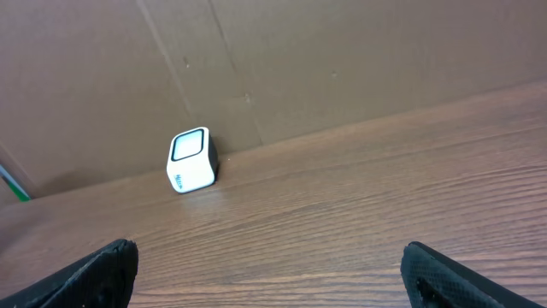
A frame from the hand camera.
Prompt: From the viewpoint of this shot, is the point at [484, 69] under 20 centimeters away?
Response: no

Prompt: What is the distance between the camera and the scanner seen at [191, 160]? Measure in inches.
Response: about 21.4 inches

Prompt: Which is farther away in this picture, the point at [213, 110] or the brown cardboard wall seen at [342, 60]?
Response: the point at [213, 110]

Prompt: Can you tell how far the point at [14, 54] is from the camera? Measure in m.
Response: about 0.649 meters

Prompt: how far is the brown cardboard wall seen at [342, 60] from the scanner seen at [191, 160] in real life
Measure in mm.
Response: about 355 millimeters

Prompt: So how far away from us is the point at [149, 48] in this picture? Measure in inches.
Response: about 23.3 inches

